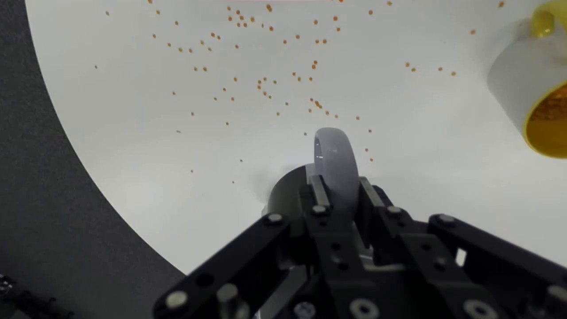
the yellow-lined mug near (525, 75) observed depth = 10.2 in
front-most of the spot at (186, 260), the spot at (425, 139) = the spot at (425, 139)
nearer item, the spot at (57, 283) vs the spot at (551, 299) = the spot at (551, 299)
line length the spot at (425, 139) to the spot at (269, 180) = 9.1 in
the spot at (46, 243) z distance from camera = 101.1 in
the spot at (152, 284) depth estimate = 103.9 in
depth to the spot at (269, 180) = 19.1 in
